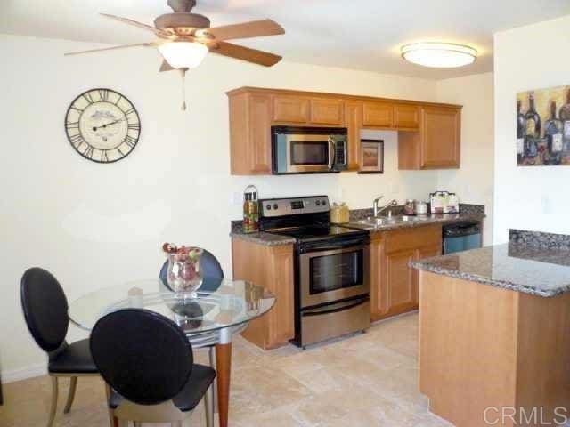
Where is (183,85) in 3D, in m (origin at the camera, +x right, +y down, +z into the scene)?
(-0.78, -0.98, 3.63)

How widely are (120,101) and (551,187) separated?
3.06m

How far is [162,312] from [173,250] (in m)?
0.33

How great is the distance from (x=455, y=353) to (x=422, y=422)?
1.52 feet

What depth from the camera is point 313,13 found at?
9.45ft

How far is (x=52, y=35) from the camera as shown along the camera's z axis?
3.17m

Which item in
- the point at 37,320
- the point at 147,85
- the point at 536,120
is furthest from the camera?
the point at 147,85

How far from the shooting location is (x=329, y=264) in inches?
152

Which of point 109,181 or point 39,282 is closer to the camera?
point 39,282

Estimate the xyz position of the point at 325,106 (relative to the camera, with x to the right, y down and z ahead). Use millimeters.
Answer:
(355, -941, 4141)

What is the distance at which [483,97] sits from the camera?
498 cm

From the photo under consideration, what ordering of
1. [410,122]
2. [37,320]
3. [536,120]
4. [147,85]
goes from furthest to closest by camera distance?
1. [410,122]
2. [147,85]
3. [536,120]
4. [37,320]

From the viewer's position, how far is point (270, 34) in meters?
2.29

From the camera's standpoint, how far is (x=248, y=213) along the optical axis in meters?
4.01

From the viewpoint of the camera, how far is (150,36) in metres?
3.24

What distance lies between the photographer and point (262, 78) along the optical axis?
163 inches

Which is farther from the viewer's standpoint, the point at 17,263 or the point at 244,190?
the point at 244,190

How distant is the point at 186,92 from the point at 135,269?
1453mm

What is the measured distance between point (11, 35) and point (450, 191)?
448 cm

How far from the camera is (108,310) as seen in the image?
254cm

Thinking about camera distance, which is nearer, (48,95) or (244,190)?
(48,95)

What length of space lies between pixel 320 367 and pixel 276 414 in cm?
71

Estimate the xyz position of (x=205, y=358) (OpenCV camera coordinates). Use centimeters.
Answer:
(-61, 111, 361)
